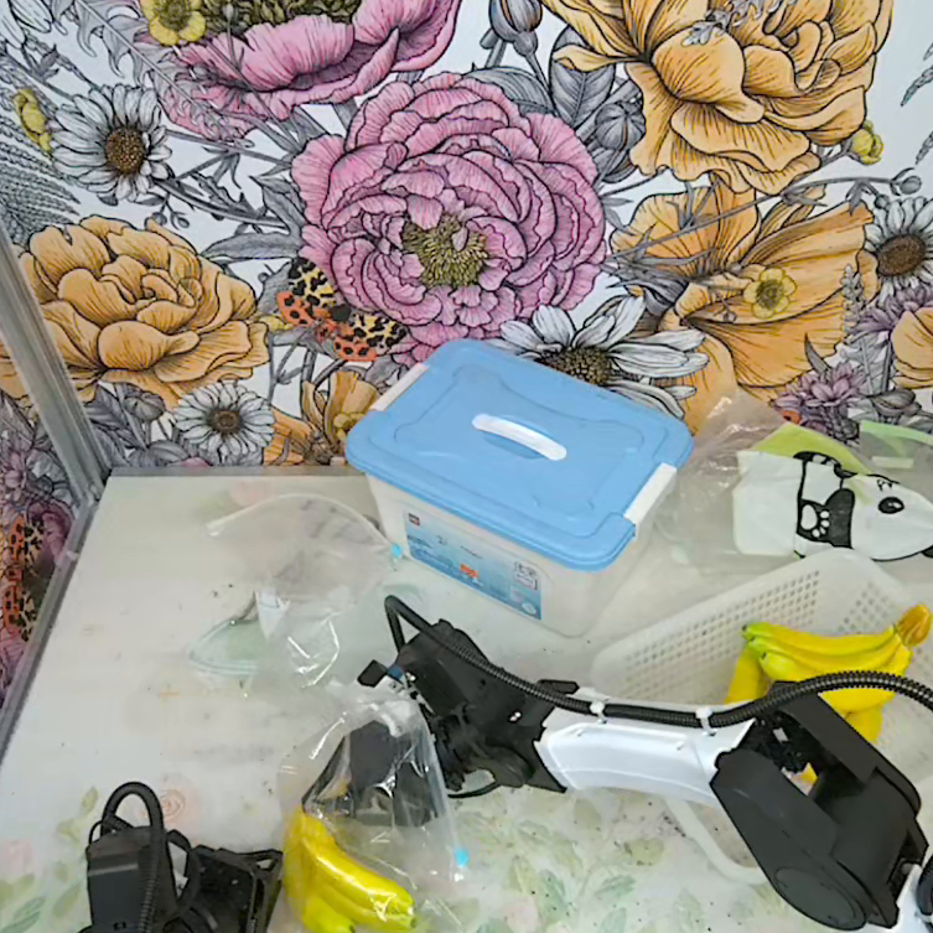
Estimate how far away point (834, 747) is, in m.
0.58
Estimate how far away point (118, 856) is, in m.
0.66
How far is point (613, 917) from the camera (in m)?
0.87
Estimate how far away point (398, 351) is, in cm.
115.3
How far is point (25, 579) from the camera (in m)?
1.12
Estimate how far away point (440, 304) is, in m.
1.10
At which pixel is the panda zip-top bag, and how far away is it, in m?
(917, 494), 1.053 m
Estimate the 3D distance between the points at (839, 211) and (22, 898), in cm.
107.6
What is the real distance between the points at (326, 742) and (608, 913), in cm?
30.9
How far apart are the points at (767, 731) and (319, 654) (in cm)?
45.3
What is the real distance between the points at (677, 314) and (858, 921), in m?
0.76
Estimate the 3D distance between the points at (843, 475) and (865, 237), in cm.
26.1
